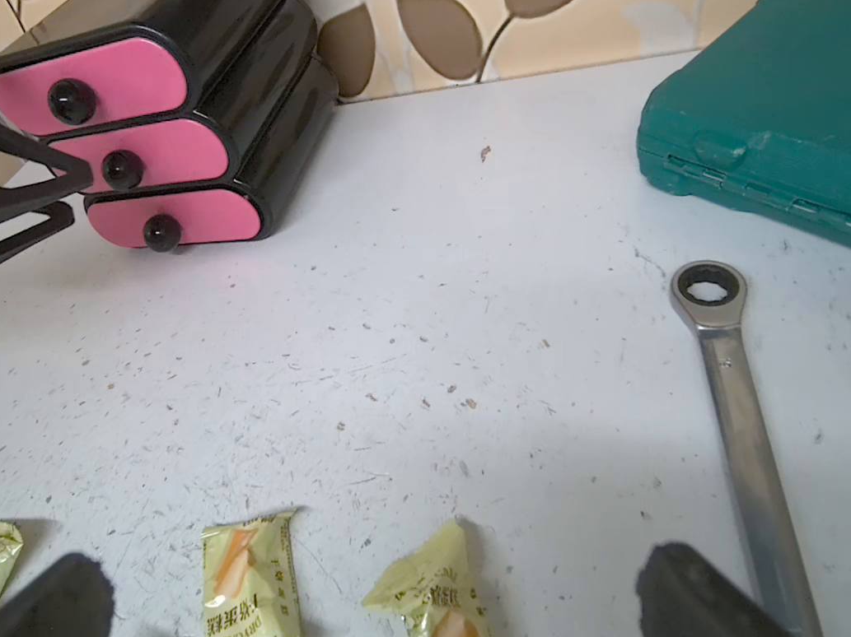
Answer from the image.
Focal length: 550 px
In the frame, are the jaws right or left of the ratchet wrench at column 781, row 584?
left
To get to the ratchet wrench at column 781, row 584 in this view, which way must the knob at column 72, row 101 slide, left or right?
right
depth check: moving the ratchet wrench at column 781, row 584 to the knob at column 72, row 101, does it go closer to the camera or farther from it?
farther
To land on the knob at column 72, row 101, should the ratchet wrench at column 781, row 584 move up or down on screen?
up
